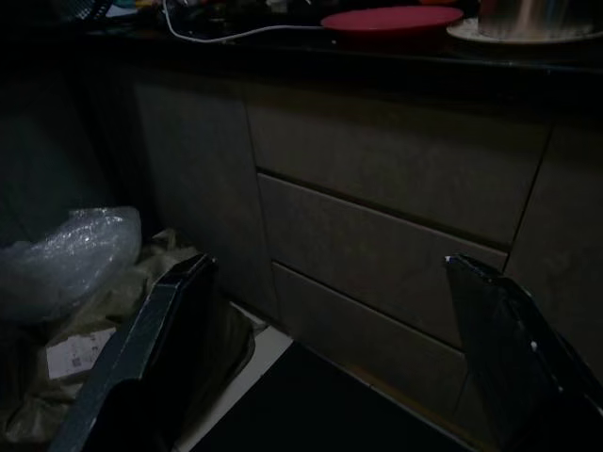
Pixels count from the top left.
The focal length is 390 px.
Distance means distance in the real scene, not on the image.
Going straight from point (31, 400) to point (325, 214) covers 681 mm.
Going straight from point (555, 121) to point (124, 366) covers 424 mm.
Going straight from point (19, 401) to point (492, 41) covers 1018 mm.
